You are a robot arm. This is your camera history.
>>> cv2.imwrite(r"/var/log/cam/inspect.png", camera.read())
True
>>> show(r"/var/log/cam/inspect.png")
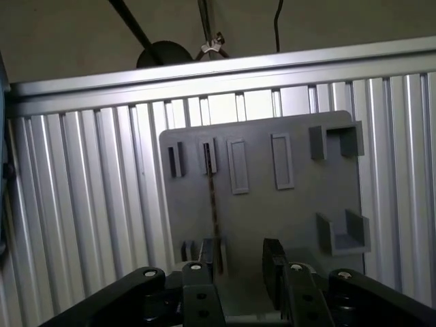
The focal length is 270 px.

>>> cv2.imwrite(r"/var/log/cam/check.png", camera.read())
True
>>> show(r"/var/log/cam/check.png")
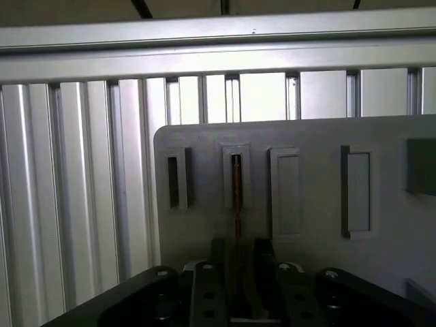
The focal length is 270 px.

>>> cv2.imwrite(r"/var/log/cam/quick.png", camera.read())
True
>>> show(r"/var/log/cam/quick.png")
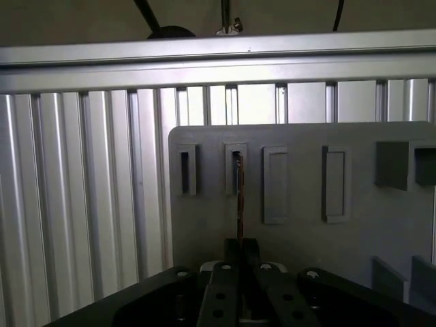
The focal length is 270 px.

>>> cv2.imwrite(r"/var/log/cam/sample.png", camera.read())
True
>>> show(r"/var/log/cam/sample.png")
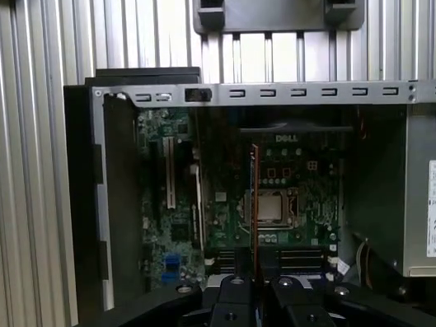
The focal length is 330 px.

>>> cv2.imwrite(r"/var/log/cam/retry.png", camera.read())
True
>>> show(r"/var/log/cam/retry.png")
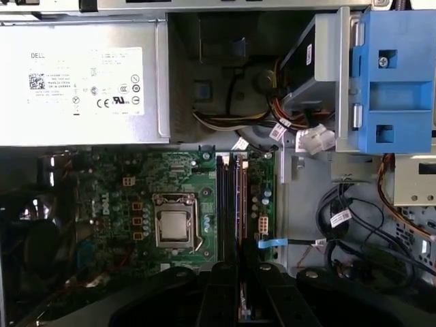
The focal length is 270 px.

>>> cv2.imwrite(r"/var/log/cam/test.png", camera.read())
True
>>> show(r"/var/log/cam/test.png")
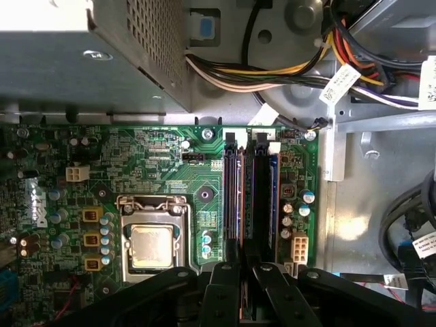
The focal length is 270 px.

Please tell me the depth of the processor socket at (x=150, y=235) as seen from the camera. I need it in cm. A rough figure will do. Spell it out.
nineteen centimetres
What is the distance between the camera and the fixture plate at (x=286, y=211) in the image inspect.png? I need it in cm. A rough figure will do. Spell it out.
twenty-nine centimetres
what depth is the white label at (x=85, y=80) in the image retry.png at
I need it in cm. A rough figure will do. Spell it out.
seventeen centimetres
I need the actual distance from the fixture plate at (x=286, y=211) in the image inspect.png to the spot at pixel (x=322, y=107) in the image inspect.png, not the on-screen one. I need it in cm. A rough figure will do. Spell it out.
twelve centimetres
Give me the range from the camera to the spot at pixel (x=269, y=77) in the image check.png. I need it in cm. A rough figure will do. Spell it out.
eighteen centimetres
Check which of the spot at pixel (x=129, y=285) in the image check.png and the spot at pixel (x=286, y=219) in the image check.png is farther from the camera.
the spot at pixel (x=286, y=219) in the image check.png
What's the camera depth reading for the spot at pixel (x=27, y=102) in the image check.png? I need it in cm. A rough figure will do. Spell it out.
eighteen centimetres
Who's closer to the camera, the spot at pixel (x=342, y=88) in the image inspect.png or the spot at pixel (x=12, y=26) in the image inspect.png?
the spot at pixel (x=342, y=88) in the image inspect.png
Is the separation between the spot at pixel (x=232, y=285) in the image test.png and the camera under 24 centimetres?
yes
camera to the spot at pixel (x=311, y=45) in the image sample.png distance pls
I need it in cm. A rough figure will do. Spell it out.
thirty-nine centimetres
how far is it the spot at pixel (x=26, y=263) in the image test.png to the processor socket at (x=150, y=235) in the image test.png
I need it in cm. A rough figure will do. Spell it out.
ten centimetres
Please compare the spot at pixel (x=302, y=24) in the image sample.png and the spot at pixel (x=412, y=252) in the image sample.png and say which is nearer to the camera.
the spot at pixel (x=412, y=252) in the image sample.png
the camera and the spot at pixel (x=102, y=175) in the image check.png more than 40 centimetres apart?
no
